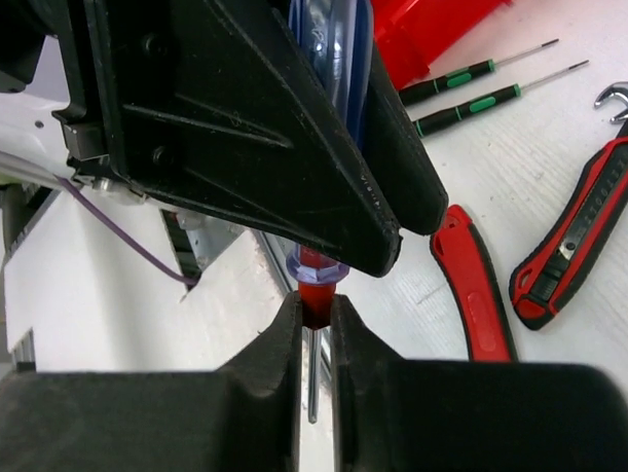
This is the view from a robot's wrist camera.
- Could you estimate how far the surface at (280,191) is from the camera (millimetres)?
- 105 mm
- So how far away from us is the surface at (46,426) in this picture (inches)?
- 1.3 in
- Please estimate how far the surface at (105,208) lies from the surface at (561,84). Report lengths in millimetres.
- 654 mm
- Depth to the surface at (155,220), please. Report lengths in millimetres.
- 583 mm
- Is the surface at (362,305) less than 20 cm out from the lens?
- No
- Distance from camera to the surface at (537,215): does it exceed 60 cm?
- No
